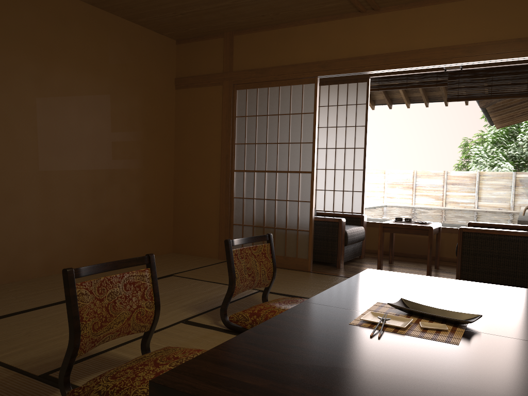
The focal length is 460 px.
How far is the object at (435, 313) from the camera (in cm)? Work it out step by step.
Edges: (388, 303), (475, 320)
Physical size ≈ 36.8 cm
Apparent size = √((475 − 388)² + (320 − 303)²) = 89 px
Distance = focal length × physical size / apparent size = 460 × 36.8 / 89 = 190.2 cm
